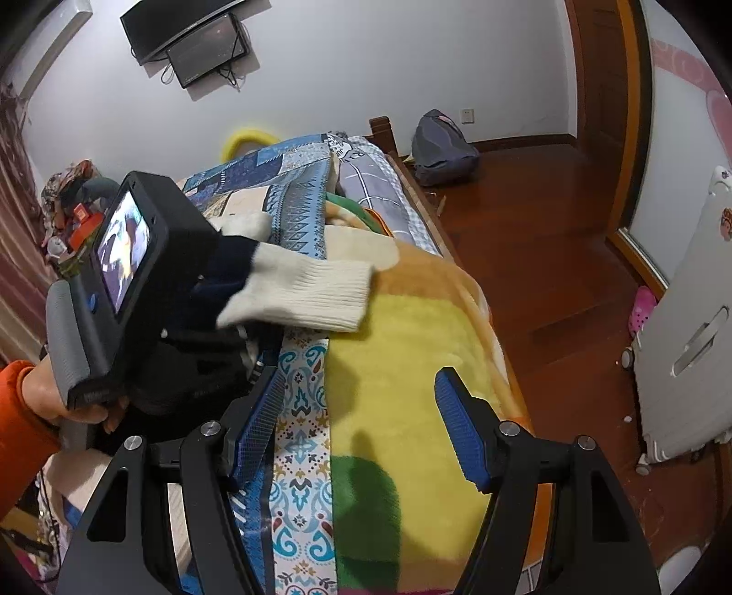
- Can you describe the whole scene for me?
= A bed spread with a yellow and orange blanket and blue patterned cloths fills the middle of the view, and a hand in an orange sleeve holds a dark device with a screen on the left. Behind the bed is a pale wall with a dark screen mounted high up, and a dark bag sits on the reddish-brown wooden floor. Your two dark gripper fingers with blue pads reach in from the bottom.
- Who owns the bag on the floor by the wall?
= I can't tell from the photo.
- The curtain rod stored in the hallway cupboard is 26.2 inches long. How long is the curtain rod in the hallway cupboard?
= 26.2 inches
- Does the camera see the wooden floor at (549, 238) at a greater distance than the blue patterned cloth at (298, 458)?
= yes
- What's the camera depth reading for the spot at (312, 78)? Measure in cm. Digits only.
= 110.6
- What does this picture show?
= It shows a bedroom where a hand holds a dark device with a lit screen over a bed covered in colourful cloths, with gripper jaws in the foreground.
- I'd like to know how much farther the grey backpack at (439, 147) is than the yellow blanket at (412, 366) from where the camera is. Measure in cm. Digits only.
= 97.3
